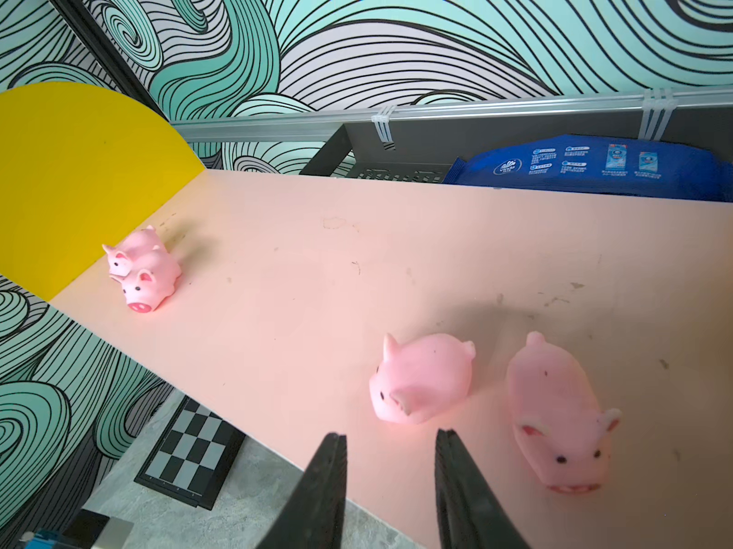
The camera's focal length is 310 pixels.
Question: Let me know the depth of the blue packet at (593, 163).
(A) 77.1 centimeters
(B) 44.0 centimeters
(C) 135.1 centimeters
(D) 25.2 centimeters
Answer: (D) 25.2 centimeters

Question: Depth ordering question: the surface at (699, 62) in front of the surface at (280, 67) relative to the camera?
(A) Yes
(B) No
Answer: (A) Yes

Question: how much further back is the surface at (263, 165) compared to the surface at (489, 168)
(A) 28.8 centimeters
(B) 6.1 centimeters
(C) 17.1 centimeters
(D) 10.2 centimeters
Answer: (A) 28.8 centimeters

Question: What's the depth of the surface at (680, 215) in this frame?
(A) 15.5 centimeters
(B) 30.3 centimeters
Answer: (A) 15.5 centimeters

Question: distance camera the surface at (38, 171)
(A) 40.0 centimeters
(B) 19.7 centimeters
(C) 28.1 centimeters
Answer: (C) 28.1 centimeters

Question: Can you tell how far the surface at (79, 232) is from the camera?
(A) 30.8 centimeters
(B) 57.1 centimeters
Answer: (A) 30.8 centimeters

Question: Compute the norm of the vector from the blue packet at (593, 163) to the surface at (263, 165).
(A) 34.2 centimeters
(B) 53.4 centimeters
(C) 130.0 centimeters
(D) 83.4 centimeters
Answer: (B) 53.4 centimeters

